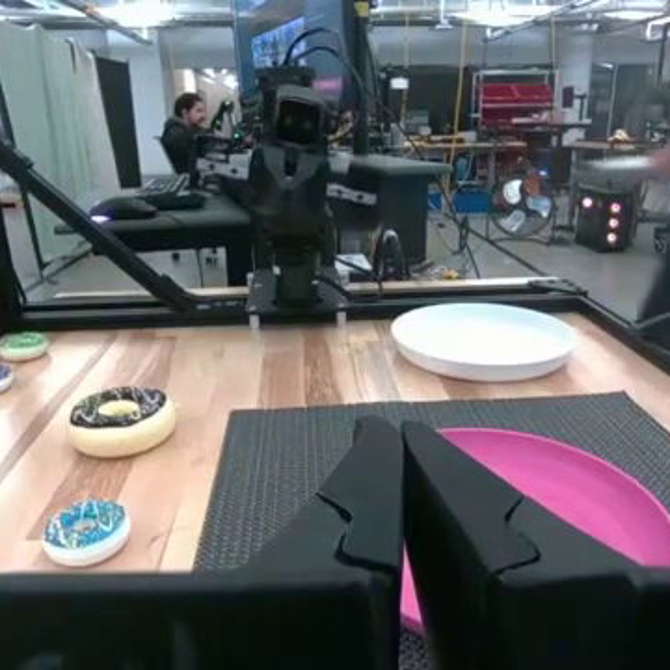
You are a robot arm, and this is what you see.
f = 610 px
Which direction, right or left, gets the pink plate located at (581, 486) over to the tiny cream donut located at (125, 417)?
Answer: left
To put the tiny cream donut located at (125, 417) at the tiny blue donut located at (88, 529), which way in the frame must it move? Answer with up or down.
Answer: down
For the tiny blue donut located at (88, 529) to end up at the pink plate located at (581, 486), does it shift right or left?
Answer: right
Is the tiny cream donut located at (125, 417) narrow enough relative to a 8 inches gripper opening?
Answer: yes
